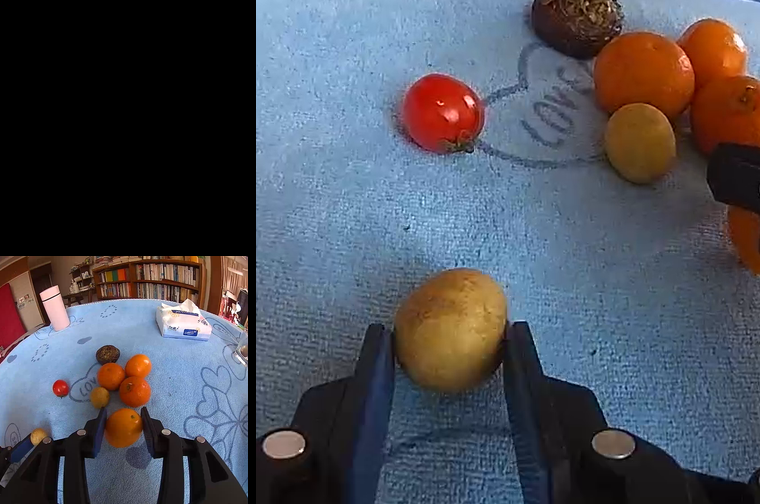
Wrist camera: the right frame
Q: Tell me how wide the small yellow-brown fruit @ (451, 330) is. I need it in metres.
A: 0.024 m
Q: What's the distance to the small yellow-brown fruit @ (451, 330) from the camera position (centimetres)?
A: 11.1 cm
